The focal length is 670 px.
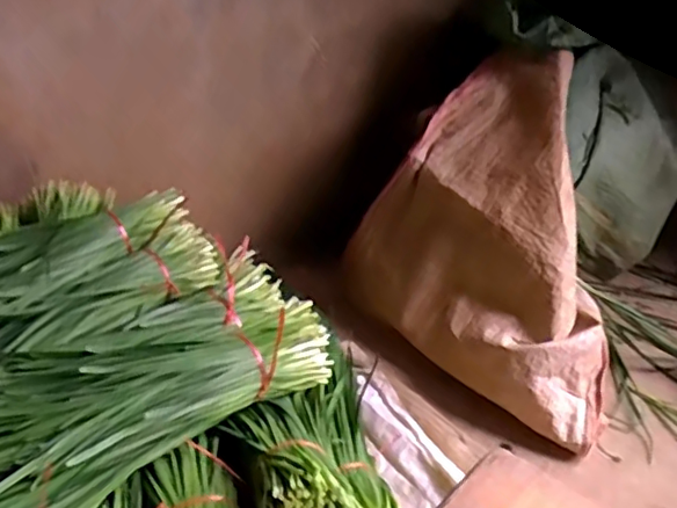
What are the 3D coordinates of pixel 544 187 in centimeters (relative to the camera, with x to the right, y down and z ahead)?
(33.5, -10.8, 108.2)

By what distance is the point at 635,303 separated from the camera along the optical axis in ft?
4.394

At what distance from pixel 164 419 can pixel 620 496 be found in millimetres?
704

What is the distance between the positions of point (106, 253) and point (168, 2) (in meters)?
0.472

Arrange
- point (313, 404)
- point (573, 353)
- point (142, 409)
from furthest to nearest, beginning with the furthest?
point (573, 353) → point (313, 404) → point (142, 409)

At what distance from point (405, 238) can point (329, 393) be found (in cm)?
43.0

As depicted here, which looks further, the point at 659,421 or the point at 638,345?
the point at 638,345

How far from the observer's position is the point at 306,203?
1.622m

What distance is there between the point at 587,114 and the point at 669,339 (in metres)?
0.438

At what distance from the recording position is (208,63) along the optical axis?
49.95 inches

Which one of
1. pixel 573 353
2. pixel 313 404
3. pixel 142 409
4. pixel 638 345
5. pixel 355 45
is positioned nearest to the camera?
pixel 142 409

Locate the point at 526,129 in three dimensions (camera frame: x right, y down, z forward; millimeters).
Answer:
(328, -217, 1159)

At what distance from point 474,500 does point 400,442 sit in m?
0.335

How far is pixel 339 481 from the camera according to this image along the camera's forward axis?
0.655 m

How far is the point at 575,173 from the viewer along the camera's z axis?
45.78 inches

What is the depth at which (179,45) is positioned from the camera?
47.32 inches

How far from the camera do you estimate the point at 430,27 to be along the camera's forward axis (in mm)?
1519

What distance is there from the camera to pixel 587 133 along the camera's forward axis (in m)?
1.186

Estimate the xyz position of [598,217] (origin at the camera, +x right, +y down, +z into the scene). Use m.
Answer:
(0.476, -0.067, 1.218)

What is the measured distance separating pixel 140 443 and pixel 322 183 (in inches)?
40.29

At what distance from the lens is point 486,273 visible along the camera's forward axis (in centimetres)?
110.3

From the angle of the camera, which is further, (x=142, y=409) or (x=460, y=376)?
(x=460, y=376)
